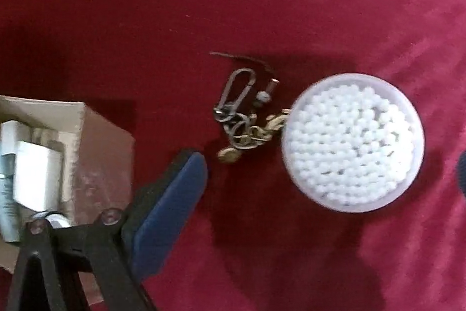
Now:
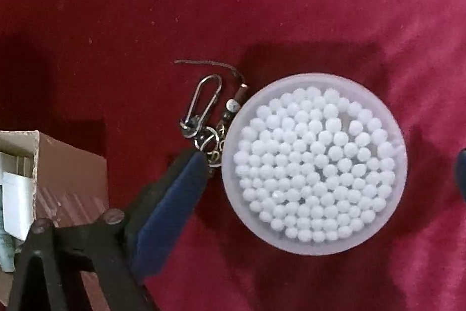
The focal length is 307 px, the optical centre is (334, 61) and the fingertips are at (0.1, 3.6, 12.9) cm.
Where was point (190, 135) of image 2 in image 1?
[223, 119]
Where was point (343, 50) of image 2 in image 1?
[361, 58]
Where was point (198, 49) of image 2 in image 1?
[231, 45]
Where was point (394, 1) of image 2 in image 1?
[407, 21]
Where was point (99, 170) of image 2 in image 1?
[128, 147]
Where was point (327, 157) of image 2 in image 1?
[362, 139]
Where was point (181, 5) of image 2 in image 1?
[216, 2]
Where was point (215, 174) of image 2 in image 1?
[243, 156]
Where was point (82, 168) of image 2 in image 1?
[114, 143]
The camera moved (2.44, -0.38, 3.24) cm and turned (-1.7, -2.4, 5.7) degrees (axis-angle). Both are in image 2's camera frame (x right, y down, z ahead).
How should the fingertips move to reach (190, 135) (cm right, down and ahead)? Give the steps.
Match in image 1: (223, 119)
Lens distortion: too large to triangulate
Depth by eye ≈ 16.9 cm
Right of the camera ≈ -8.8 cm
Down from the camera ≈ 4.5 cm
Offset = (right, down, depth) - fingertips = (-8.8, 4.5, 16.9) - (0.1, 3.6, 12.9) = (-8.9, 0.9, 4.0) cm
Between the fingers? no
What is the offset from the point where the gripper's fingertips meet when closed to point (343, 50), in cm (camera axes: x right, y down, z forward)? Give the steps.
Match in image 1: (361, 58)
Lens distortion: small
Without the rotation = (361, 58) rotated by (1.7, 2.4, -5.7) degrees = (373, 46)
Parallax in x = 373 - 343 = 30 px
Pixels from centre = 373 - 334 = 39 px
Depth = (focal length * move right - pixels from centre * move ahead) / parallax = (307 * 2.44 - 39 * 3.24) / 30 = (749.08 - 126.36) / 30 = 622.72 / 30 = 20.8 cm
Right of the camera = (x - centre x) * depth / focal length = (343 - 334) * 20.8 / 307 = 0.6 cm
Down from the camera = (y - centre y) * depth / focal length = (50 - 61) * 20.8 / 307 = -0.7 cm
Offset = (right, down, depth) - fingertips = (0.6, -0.7, 20.8) - (0.1, 3.6, 12.9) = (0.5, -4.3, 7.9) cm
Between the fingers? no
